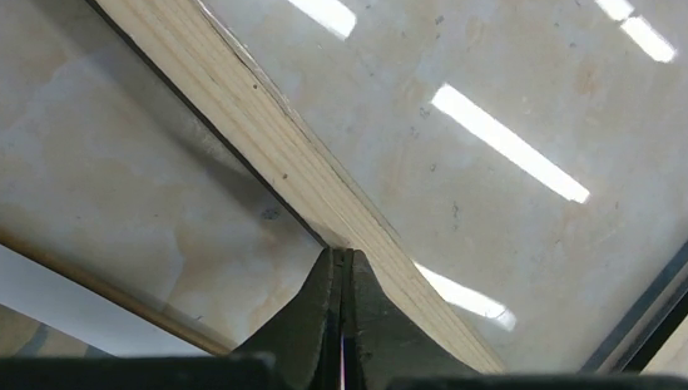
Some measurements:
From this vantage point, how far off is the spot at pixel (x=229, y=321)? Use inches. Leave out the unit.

6.3

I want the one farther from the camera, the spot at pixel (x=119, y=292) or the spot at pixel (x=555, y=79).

spot at pixel (x=555, y=79)

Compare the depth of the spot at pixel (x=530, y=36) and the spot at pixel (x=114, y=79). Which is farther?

spot at pixel (x=530, y=36)

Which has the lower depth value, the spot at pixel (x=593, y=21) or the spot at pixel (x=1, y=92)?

spot at pixel (x=1, y=92)

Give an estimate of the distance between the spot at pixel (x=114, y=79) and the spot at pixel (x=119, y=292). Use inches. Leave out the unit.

2.2

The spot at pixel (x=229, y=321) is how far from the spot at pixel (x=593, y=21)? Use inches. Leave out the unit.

6.4

